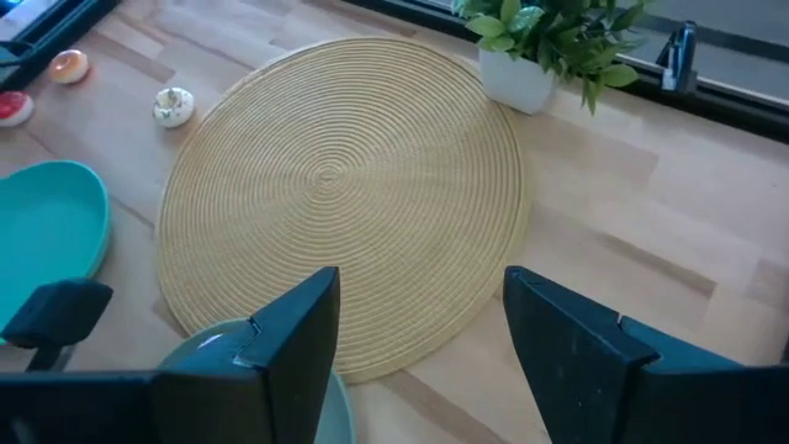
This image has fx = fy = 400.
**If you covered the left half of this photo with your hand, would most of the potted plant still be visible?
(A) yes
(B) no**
(A) yes

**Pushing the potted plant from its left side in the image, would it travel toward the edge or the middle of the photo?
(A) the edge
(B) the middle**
(A) the edge

